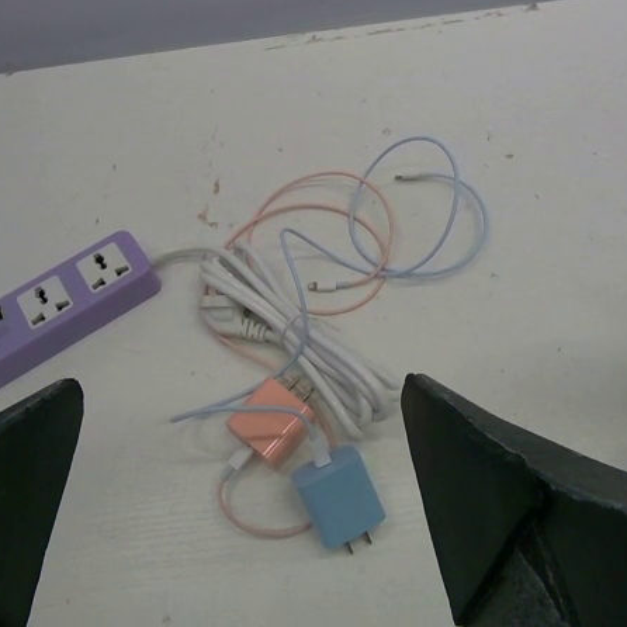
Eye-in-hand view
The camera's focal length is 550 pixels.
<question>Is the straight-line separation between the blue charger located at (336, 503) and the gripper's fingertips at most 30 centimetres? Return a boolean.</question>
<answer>true</answer>
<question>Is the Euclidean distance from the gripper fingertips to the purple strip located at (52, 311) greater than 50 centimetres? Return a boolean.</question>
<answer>false</answer>
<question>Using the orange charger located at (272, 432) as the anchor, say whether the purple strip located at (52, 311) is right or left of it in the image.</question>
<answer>left</answer>
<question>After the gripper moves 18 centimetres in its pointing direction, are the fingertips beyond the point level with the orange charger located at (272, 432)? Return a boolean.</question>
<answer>true</answer>
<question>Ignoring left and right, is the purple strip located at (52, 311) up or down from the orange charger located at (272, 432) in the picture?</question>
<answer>up</answer>
